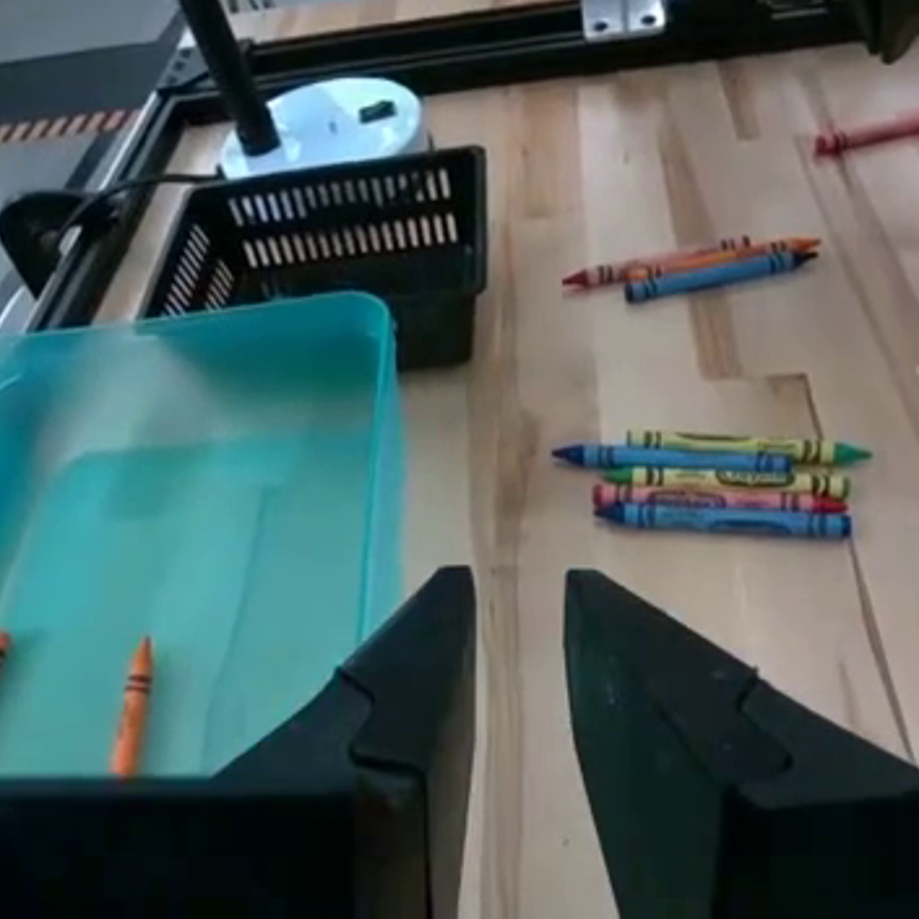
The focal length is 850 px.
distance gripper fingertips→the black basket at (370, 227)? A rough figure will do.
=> approx. 36 centimeters
